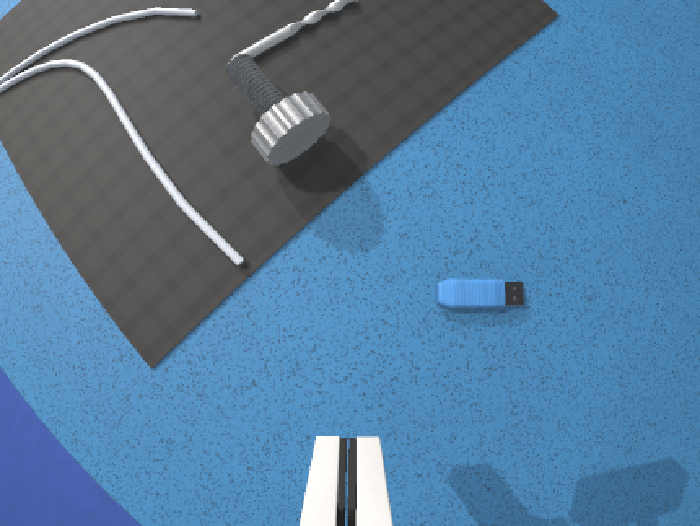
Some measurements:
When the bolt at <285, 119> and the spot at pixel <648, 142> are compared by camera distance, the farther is the spot at pixel <648, 142>.
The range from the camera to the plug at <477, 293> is 21.3 cm.
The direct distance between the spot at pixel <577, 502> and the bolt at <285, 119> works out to 26.6 cm.
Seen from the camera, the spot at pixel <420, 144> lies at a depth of 23.1 cm.
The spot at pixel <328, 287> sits 21.6 cm from the camera.
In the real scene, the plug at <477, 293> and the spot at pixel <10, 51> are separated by 35.1 cm, point to point.
